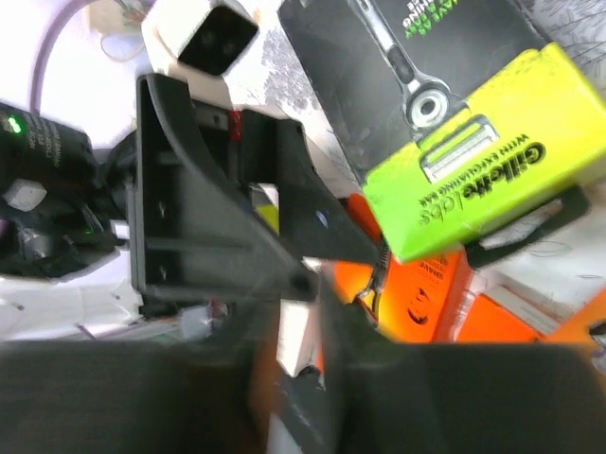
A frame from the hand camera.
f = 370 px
1. what's the forward distance to the orange box at (421, 298) from the fingertips along the tool axis
(in centimetres) A rough figure will do. Answer in a sentence.
Only counting the approach direction, the orange box at (421, 298) is forward of the fingertip plane by 4 cm.
2. distance left right from fingers to the orange box at (421, 298) in centimetres? A rough figure will do. Answer in a sentence.
Measured sideways from the fingers, the position of the orange box at (421, 298) is 8 cm to the right.
